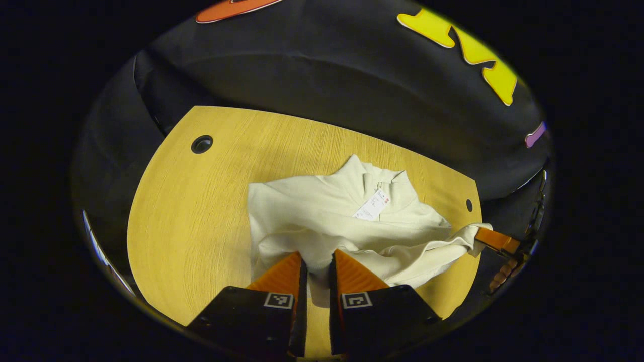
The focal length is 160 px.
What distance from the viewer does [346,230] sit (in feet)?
1.002

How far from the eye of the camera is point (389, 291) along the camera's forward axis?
2.19 inches

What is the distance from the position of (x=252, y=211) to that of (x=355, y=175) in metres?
0.233

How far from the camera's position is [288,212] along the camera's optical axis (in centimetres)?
29.8

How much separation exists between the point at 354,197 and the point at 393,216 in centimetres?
10.5

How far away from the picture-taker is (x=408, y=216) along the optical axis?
323 millimetres

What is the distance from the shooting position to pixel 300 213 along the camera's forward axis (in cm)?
29.9

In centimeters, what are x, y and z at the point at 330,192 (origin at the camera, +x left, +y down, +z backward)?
(-2.0, 1.8, -32.9)

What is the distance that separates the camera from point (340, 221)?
306mm

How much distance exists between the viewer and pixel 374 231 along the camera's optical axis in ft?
1.037

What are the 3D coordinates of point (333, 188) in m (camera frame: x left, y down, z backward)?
(-0.027, 0.009, -0.333)

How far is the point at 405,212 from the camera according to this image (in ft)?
1.076

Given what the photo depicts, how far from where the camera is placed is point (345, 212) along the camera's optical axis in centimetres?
31.7

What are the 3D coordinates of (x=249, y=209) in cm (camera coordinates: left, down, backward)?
(13.6, 5.5, -28.3)
